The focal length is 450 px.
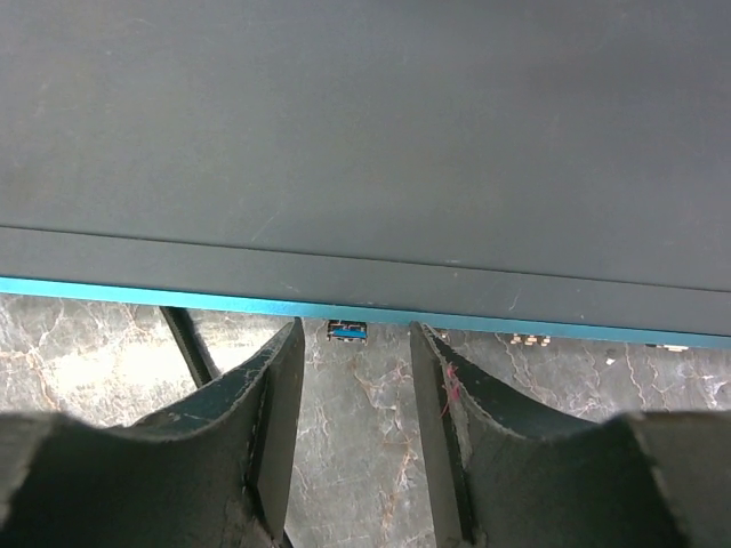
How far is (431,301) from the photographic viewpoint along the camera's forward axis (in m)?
0.15

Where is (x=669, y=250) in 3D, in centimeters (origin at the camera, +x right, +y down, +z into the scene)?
(10.7, -0.8, 15.4)

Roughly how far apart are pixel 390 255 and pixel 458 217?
0.085 feet

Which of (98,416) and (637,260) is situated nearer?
(637,260)

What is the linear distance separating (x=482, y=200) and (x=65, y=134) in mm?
133

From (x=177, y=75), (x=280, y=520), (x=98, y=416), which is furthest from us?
(x=98, y=416)

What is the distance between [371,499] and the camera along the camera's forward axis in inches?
7.71

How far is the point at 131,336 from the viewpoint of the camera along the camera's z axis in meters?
0.19

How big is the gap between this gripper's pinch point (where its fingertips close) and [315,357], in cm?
4.9

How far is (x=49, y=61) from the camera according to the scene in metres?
0.14

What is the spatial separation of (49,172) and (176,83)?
47mm

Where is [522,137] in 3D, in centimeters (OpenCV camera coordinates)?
(5.3, -4.6, 14.9)

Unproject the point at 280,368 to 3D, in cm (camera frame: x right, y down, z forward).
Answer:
(-2.0, 2.2, 10.6)

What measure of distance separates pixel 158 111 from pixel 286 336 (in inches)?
3.18

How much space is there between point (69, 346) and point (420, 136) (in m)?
0.17

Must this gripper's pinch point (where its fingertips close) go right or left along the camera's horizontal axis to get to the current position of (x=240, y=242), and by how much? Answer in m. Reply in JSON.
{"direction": "left", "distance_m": 0.037}

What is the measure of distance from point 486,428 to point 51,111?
0.15 metres

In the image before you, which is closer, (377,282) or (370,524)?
(377,282)

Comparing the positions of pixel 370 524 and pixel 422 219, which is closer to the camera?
pixel 422 219

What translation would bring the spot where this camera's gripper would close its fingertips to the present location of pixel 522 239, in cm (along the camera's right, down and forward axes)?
(5.5, -3.3, 0.1)

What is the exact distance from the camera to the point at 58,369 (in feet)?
0.61

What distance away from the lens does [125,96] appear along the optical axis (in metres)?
0.14

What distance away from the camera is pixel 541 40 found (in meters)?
0.15

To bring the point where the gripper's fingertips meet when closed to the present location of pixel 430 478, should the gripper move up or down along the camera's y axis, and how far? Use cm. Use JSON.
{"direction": "down", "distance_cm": 3.1}

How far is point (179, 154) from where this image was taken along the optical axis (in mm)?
139

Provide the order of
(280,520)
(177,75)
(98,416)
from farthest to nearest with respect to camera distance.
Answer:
(98,416) → (177,75) → (280,520)

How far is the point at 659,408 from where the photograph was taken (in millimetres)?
205
